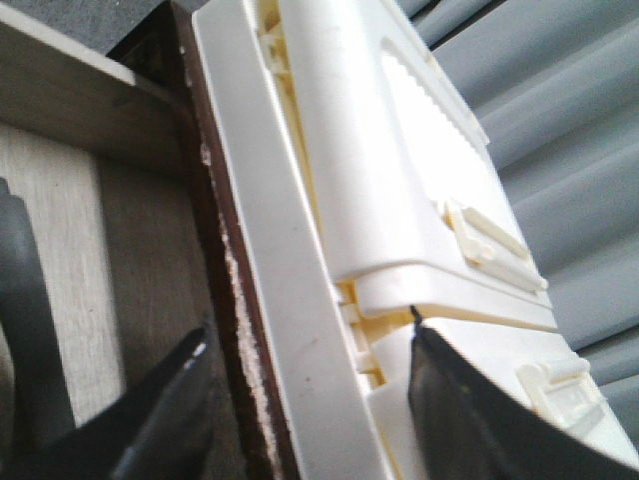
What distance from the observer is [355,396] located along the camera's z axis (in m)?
0.144

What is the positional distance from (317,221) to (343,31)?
0.077 metres

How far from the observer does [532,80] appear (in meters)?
0.710

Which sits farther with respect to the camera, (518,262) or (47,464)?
(518,262)

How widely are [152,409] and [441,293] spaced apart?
0.105 meters

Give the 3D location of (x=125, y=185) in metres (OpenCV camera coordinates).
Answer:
(-0.108, -0.024, 0.267)

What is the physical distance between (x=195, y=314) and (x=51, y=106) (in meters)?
0.121

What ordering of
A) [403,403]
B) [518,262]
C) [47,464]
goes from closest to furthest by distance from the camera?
[47,464]
[403,403]
[518,262]

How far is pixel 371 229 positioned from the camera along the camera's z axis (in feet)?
0.520

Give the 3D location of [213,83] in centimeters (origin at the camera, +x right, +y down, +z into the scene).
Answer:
(-4.6, -6.1, 20.7)

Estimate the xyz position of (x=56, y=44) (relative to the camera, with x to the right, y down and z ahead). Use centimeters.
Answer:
(-10.6, -7.4, 19.6)

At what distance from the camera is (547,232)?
632 mm

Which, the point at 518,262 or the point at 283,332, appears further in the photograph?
the point at 518,262

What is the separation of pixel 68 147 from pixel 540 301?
0.909 feet

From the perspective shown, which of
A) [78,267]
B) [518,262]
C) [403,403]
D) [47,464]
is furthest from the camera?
[518,262]

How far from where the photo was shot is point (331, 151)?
172 mm

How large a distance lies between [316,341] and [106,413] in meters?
0.082

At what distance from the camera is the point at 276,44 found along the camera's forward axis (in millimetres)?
202

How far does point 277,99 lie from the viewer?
0.619 feet

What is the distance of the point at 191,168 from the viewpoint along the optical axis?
19.1cm

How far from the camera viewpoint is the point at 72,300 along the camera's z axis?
211 millimetres

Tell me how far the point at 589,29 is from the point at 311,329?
2.352 ft
